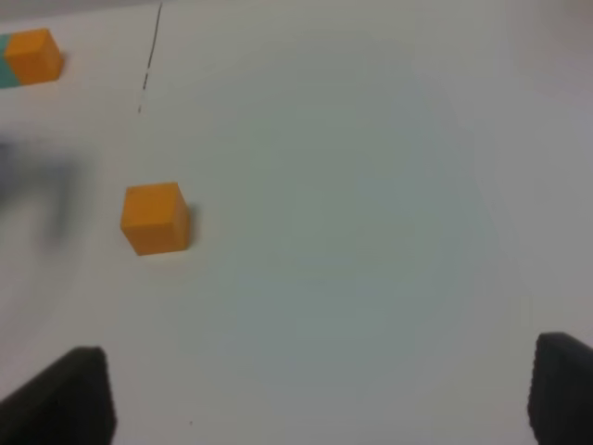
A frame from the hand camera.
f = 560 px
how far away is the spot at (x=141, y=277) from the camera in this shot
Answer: 42 cm
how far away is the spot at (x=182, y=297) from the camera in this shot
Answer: 40 cm
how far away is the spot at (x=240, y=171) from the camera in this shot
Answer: 48 cm
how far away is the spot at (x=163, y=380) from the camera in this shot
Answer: 36 cm
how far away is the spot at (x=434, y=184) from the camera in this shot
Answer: 46 cm
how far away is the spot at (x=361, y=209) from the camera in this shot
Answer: 44 cm
